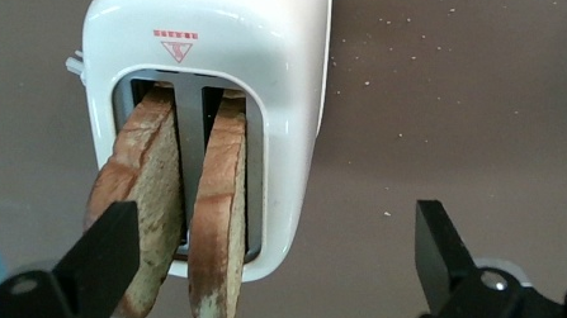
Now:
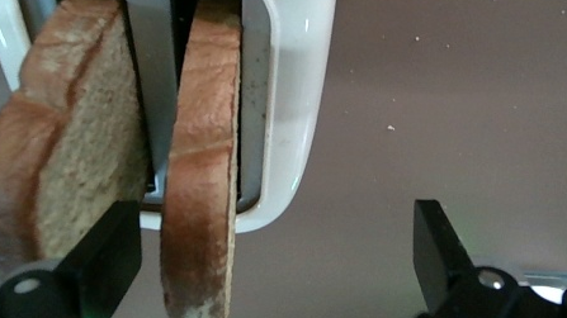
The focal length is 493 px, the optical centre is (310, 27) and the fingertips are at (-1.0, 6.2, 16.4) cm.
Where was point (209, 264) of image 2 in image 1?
[216, 263]
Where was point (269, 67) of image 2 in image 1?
[263, 148]
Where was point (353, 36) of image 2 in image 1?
[348, 134]
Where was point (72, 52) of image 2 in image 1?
[144, 134]
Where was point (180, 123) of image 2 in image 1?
[204, 177]
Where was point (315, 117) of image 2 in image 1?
[299, 186]
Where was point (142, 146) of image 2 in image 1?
[180, 206]
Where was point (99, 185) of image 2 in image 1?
[151, 224]
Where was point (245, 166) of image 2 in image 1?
[250, 223]
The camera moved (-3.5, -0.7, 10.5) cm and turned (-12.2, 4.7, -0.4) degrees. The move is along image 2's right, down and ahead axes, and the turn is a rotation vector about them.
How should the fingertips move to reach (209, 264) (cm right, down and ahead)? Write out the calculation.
Match in image 1: (216, 263)
Lens distortion: small
With the camera's turn undone = (216, 263) rotated by (12.2, -4.7, 0.4) degrees = (181, 147)
Parallax in y = 147 − 264 = -117 px
Pixels from centre = 147 − 27 = 120 px
Depth = (focal length × move down − pixels from centre × move ahead) ÷ parallax = (493 × (-0.7) − 120 × 10.5) ÷ (-117) = (-345.1 − 1260) ÷ (-117) = -1605.1 ÷ (-117) = 13.7 cm
Right of the camera = (x − centre x) × depth ÷ focal length = (209 − 310) × 13.7 ÷ 493 = -2.8 cm
Down from the camera = (y − centre y) × depth ÷ focal length = (264 − 27) × 13.7 ÷ 493 = 6.6 cm
Offset = (right, down, depth) − fingertips = (-2.8, 6.6, 13.7) − (-1.0, 6.2, 16.4) = (-1.8, 0.4, -2.7) cm
If I closed now, would that point be between the fingertips? maybe
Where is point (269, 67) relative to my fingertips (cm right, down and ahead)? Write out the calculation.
Match in image 1: (263, 148)
Lens distortion: small
With the camera's turn undone = (263, 148) rotated by (12.2, -4.7, 0.4) degrees = (223, 41)
Parallax in x = 223 − 269 = -46 px
Pixels from centre = 223 − 310 = -87 px
Depth = (focal length × move right − pixels from centre × move ahead) ÷ parallax = (493 × (-3.5) − (-87) × 10.5) ÷ (-46) = (-1725.5 − (-913.5)) ÷ (-46) = -812 ÷ (-46) = 17.7 cm
Right of the camera = (x − centre x) × depth ÷ focal length = (269 − 310) × 17.7 ÷ 493 = -1.5 cm
Down from the camera = (y − centre y) × depth ÷ focal length = (67 − 27) × 17.7 ÷ 493 = 1.4 cm
Offset = (right, down, depth) − fingertips = (-1.5, 1.4, 17.7) − (-1.0, 6.2, 16.4) = (-0.5, -4.8, 1.3) cm
If I closed now, would that point be between the fingertips? no
